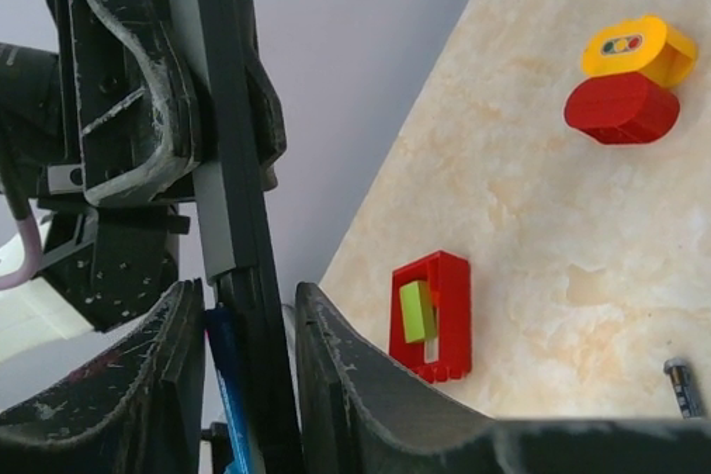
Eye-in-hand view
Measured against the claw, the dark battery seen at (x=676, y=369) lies right.
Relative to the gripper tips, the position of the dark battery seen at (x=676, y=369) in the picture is lower.
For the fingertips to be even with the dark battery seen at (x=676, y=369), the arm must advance 65 mm.
